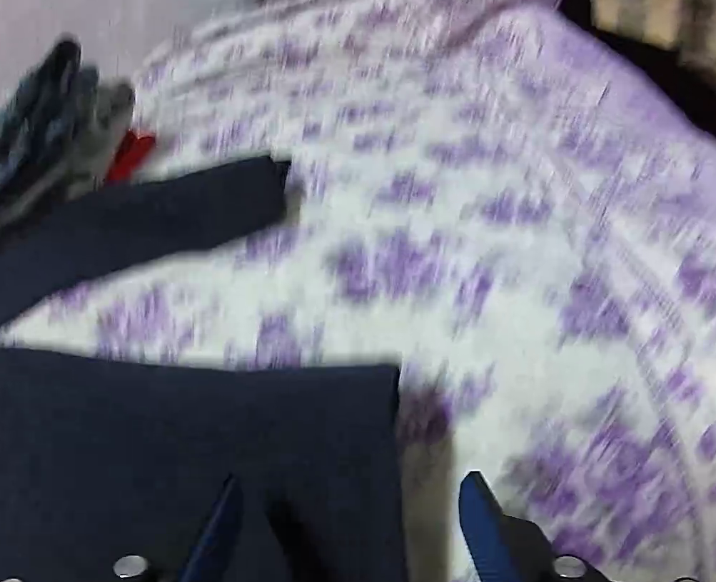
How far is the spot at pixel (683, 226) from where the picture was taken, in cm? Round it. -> approximately 24 cm
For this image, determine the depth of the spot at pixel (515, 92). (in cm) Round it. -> approximately 45 cm
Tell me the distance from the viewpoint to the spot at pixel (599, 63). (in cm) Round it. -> approximately 48 cm
